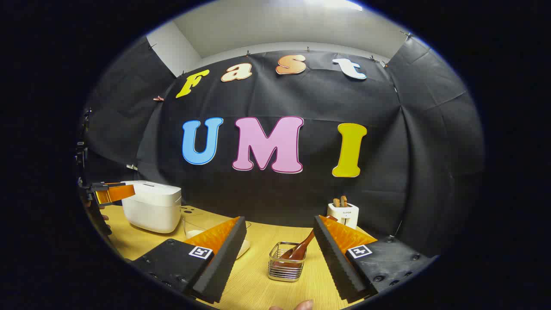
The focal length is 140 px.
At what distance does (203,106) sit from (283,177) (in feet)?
2.338

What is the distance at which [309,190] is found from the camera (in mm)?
661

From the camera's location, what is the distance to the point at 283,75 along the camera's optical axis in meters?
0.749

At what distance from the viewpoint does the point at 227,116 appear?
727mm

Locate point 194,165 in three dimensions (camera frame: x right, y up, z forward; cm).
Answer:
(-49.8, -4.8, 72.1)

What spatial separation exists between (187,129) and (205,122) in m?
0.154

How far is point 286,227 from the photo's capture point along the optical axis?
0.661 meters

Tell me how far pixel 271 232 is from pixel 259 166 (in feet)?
1.240

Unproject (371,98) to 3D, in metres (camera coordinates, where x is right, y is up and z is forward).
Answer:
(0.580, 0.418, 0.626)

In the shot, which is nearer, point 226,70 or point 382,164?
point 382,164

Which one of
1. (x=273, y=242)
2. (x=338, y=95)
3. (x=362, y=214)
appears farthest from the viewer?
(x=338, y=95)

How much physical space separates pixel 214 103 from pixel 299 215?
0.905 m

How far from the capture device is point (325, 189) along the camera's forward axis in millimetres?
648

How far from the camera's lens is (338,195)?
2.087 feet

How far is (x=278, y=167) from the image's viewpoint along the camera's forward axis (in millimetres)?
669

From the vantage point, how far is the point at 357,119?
0.629m

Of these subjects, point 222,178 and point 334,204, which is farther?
point 222,178

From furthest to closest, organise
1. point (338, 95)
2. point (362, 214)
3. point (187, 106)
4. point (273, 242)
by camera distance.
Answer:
point (187, 106), point (338, 95), point (362, 214), point (273, 242)

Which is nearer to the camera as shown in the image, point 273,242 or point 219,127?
point 273,242

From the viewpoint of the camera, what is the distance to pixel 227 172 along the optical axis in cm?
70.9

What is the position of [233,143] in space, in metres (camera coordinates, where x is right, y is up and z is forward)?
(-0.237, 0.093, 0.704)

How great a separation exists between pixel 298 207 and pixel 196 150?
2.264ft

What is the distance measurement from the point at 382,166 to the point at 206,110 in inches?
42.98
